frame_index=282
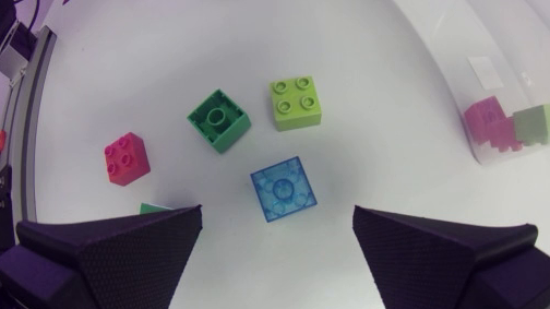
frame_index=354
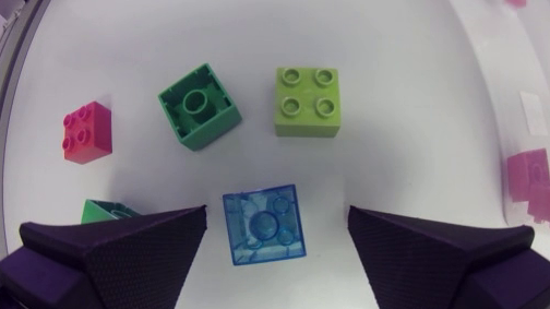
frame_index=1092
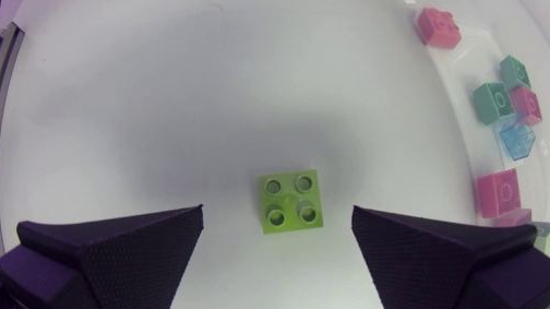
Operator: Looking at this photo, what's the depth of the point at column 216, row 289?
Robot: 13.3 centimetres.
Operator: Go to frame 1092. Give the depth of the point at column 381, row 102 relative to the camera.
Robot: 16.1 centimetres.
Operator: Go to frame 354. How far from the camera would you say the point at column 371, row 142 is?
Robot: 12.9 centimetres.
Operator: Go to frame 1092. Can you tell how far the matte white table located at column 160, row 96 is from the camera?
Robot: 16.3 centimetres.
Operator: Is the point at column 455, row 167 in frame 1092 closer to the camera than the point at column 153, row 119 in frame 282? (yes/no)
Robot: Yes.
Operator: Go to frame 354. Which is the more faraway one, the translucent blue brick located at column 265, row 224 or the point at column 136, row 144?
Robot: The point at column 136, row 144.
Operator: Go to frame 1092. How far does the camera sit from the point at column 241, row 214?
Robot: 14.4 centimetres.
